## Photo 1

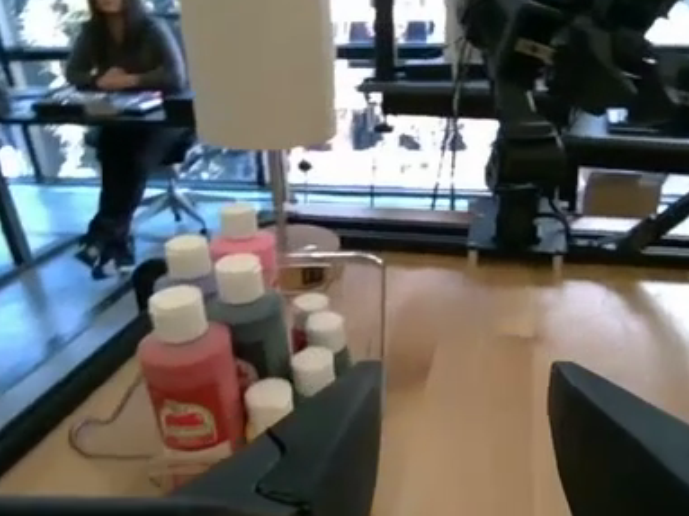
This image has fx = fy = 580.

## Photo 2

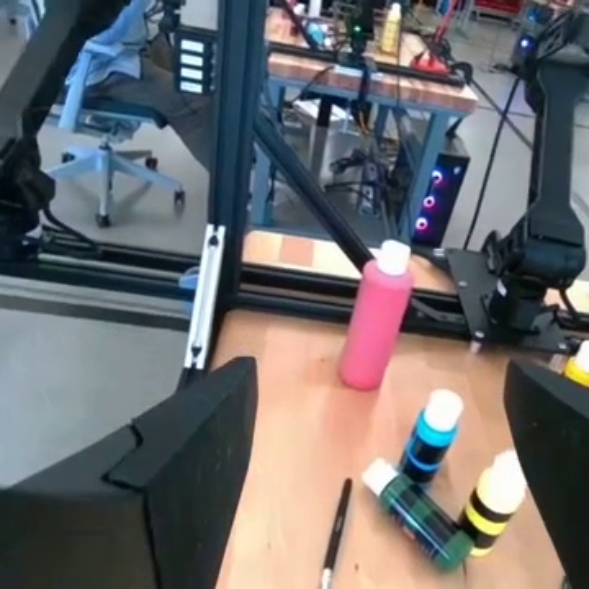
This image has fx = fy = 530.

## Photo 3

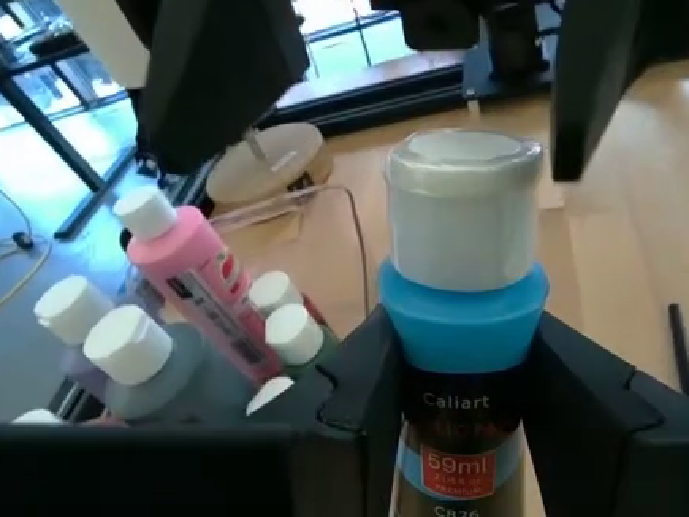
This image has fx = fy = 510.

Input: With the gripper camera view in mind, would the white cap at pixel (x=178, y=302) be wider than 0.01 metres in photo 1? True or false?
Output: true
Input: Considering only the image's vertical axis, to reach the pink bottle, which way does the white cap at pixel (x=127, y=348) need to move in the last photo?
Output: up
